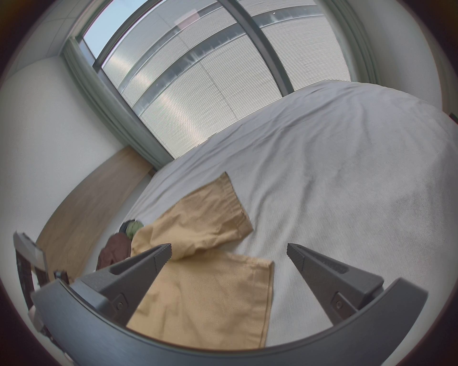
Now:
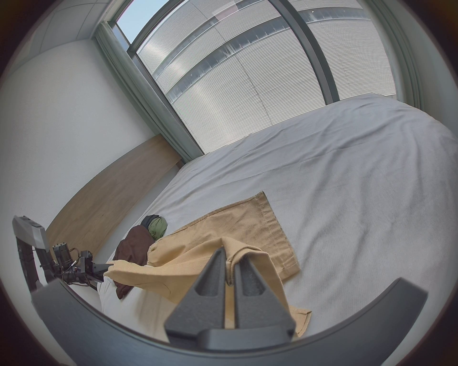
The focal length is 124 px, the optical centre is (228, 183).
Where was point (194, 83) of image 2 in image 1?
[159, 91]
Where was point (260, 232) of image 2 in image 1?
[220, 204]
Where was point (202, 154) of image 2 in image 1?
[173, 160]
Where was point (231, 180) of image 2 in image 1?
[197, 174]
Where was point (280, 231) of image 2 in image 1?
[236, 200]
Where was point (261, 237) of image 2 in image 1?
[220, 208]
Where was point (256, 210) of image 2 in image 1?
[219, 188]
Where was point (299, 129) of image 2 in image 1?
[256, 121]
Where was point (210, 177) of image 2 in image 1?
[179, 176]
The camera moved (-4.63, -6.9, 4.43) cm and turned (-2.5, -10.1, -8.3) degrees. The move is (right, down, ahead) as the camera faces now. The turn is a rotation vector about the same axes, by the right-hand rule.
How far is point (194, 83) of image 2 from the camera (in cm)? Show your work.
Same point in image 1: (159, 91)
Lens distortion: too large to triangulate
Depth by eye ≈ 93.3 cm
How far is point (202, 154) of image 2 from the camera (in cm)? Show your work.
Same point in image 1: (173, 160)
Lens distortion: small
Corrected for the turn = (173, 160) rotated by (2.5, 10.1, 8.3) degrees = (201, 150)
Parallax in y = 150 − 154 = -4 px, too small to triangulate
Depth by eye ≈ 132.9 cm
